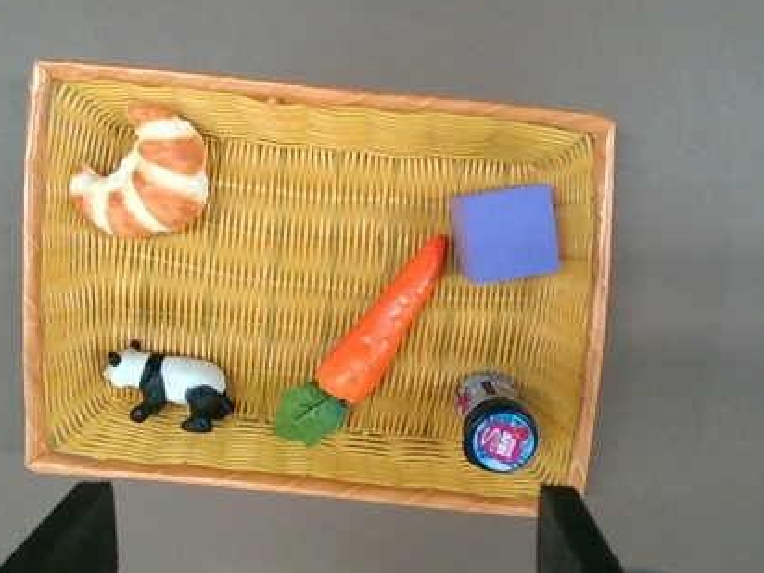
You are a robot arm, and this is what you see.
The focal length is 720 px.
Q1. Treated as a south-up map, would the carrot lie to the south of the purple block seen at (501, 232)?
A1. No.

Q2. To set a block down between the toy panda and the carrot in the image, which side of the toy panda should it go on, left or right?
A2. Right.

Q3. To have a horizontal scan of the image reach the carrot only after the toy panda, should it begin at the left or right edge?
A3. Left.

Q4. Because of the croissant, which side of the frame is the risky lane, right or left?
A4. Left.

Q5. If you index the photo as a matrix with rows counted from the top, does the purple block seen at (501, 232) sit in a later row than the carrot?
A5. No.

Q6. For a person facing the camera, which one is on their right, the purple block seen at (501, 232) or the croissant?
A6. The croissant.

